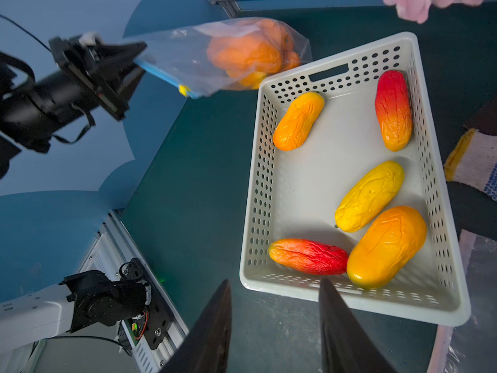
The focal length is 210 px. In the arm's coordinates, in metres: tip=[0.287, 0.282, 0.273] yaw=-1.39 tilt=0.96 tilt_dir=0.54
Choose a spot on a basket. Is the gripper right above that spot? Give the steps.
Basket: at (302, 180)
Spot straight below the gripper: (348, 280)
Error right in the picture ≈ -0.062 m
Error up in the picture ≈ 0.155 m
Picture right, in the arm's axes = (cos(yaw), sin(yaw)) = (cos(-1.39), sin(-1.39)) = (0.180, -0.984)
Picture up, in the arm's axes = (-sin(yaw), cos(yaw)) = (0.984, 0.180)
Move = error right × picture right + error up × picture up = -0.062 × (0.180, -0.984) + 0.155 × (0.984, 0.180) = (0.141, 0.089) m
New position = tip + move = (0.287, 0.282) + (0.141, 0.089) = (0.428, 0.371) m
Length of the move = √(0.141² + 0.089²) = 0.167 m
Lined up (within 0.02 m)? 0.167 ≥ 0.02, so no
